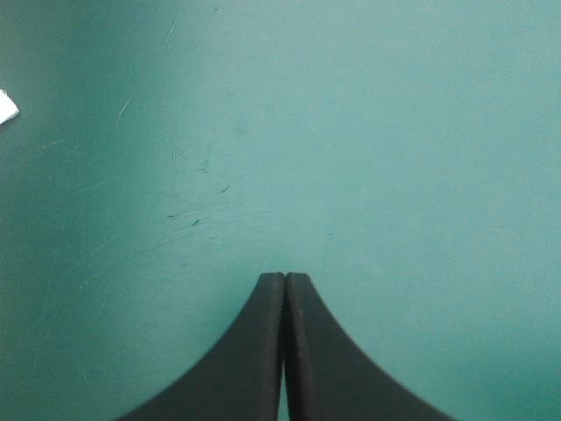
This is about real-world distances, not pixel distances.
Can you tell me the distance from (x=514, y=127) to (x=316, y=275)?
0.203 meters

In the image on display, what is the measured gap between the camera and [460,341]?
1.024 feet

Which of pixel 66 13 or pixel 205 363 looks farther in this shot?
pixel 66 13

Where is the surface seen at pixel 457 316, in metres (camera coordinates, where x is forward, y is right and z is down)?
(0.317, 0.129, 0.091)

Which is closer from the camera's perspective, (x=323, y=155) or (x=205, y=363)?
(x=205, y=363)

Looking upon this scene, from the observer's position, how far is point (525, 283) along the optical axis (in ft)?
1.065

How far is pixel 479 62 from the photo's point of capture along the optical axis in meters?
0.367

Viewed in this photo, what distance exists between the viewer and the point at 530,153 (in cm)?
35.0

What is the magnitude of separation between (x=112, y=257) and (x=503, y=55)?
0.354 m

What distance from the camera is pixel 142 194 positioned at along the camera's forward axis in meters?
0.325

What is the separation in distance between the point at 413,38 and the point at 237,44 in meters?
0.148

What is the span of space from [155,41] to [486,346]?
0.343 metres

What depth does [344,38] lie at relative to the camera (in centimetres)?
36.7

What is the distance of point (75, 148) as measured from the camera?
330mm

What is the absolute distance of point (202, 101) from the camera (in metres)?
0.346

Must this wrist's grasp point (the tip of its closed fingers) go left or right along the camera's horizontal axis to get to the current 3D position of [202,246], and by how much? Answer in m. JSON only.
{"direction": "left", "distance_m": 0.058}

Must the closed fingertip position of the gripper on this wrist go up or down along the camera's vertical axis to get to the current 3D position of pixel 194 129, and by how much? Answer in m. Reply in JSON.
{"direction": "up", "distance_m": 0.080}

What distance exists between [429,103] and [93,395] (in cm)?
32.9

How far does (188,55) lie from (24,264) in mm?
199

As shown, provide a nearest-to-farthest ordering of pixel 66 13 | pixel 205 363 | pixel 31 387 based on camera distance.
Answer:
pixel 205 363 → pixel 31 387 → pixel 66 13

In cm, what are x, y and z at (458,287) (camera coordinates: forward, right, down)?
(32.2, 13.2, 7.2)

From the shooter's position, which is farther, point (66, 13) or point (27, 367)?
point (66, 13)

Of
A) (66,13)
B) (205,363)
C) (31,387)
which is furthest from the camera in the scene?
(66,13)

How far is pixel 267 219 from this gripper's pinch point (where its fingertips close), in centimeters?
20.5

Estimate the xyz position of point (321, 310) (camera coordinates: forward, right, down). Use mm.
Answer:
(96, 9, 27)

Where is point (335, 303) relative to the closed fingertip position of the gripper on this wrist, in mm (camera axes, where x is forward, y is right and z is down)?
(192, 39, 50)

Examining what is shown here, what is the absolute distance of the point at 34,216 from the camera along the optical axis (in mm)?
317
